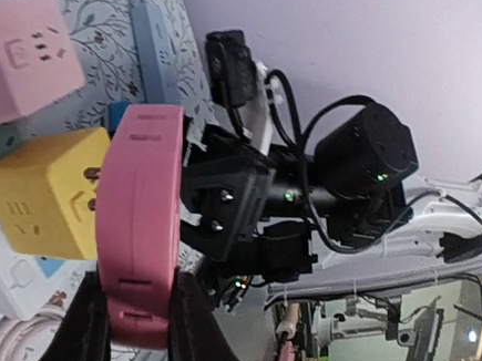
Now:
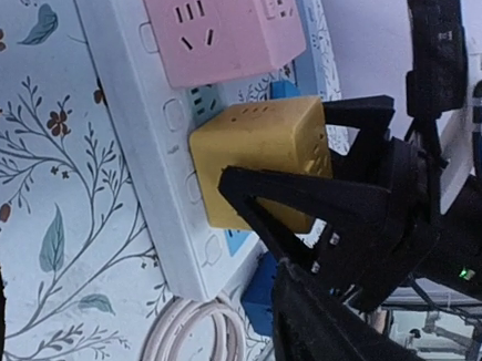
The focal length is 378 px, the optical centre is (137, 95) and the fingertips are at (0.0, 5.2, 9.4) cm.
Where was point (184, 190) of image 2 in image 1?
out of view
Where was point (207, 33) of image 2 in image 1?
out of view
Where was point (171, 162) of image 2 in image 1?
out of view
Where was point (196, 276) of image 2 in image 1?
[7, 297]
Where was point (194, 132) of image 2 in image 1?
out of view
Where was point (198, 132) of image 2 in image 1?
out of view
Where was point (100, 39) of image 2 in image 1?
out of view
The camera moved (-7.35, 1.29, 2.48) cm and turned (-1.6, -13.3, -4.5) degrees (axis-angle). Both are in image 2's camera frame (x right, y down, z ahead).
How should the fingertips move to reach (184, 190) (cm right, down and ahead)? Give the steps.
Same point in image 1: out of view, so can't triangulate
Depth by eye ≈ 19.2 cm
Right of the camera ≈ 2.4 cm
Down from the camera ≈ 5.0 cm
Offset = (right, down, depth) - fingertips = (2.4, 5.0, 19.2) - (0.0, 5.2, 9.4) = (2.4, -0.2, 9.8) cm
Between the fingers? no
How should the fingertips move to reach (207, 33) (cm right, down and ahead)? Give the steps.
Same point in image 1: out of view, so can't triangulate
Depth by eye ≈ 17.2 cm
Right of the camera = (x - centre x) · depth / focal length = (207 - 137) · 17.2 / 378 = 3.2 cm
Down from the camera = (y - centre y) · depth / focal length = (33 - 95) · 17.2 / 378 = -2.8 cm
Offset = (right, down, depth) - fingertips = (3.2, -2.8, 17.2) - (0.0, 5.2, 9.4) = (3.2, -8.0, 7.8) cm
Between the fingers? no
